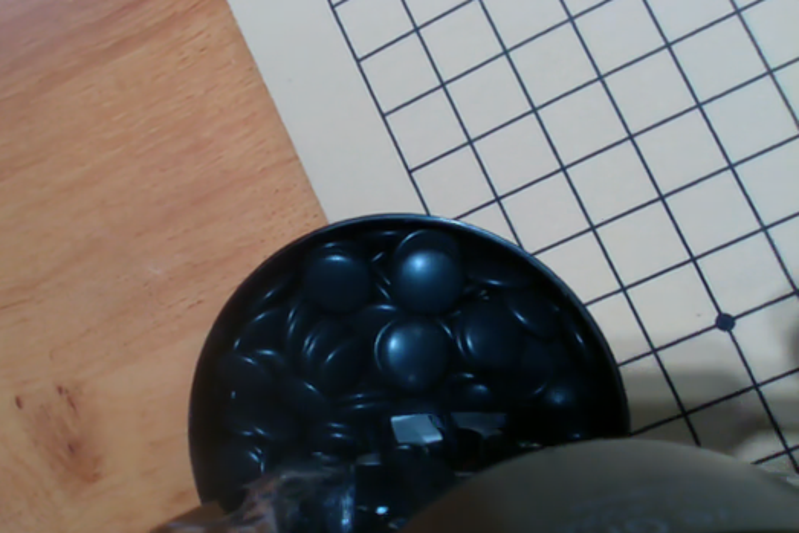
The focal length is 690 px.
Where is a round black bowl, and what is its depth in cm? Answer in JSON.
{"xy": [399, 319], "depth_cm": 21.0}
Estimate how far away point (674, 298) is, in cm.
23.1
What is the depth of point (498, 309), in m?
0.204
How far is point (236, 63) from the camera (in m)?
0.265
